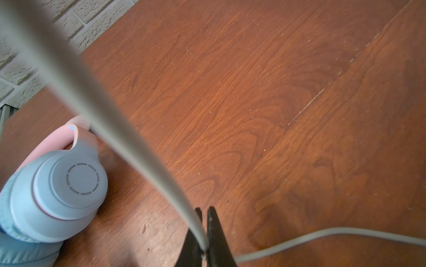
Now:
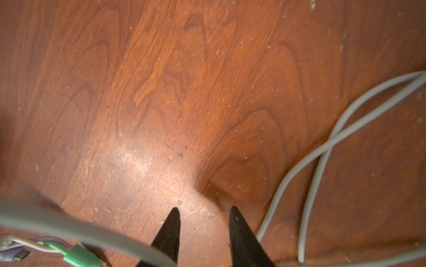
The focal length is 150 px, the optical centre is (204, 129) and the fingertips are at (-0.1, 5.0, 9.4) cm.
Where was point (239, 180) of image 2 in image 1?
out of view
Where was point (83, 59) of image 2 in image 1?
[219, 158]
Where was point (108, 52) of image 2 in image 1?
[241, 160]
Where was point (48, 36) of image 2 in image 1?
[198, 136]
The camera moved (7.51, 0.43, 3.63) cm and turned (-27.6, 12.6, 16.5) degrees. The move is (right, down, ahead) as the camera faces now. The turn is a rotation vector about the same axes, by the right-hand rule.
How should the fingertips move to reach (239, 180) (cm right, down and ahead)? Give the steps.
Same point in image 1: out of view, so can't triangulate
Estimated depth ≈ 10.9 cm
Right of the camera ≈ 2.6 cm
Down from the camera ≈ 3.4 cm
Offset = (right, down, depth) − fingertips = (2.6, 3.4, 10.9) − (-0.1, 5.0, 9.4) = (2.7, -1.6, 1.5) cm
Would closing now pinch that exact spot? no
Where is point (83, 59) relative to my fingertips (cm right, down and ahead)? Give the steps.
Same point in image 1: (219, 158)
Lens distortion: small
With the camera's turn undone = (219, 158) rotated by (27.6, -12.6, -16.5) degrees = (183, 84)
Shift in x = 183 − 83 = 100 px
Pixels from centre = 183 − 204 = -21 px
Depth = (focal length × move right − pixels from centre × move ahead) / shift = (150 × 7.51 − (-21) × 3.63) / 100 = (1126.5 − (-76.23)) / 100 = 1202.73 / 100 = 12.0 cm
Right of the camera ≈ -9.7 cm
Down from the camera ≈ -5.4 cm
Offset = (right, down, depth) − fingertips = (-9.7, -5.4, 12.0) − (-0.1, 5.0, 9.4) = (-9.6, -10.4, 2.6) cm
Would closing now pinch that exact spot? no
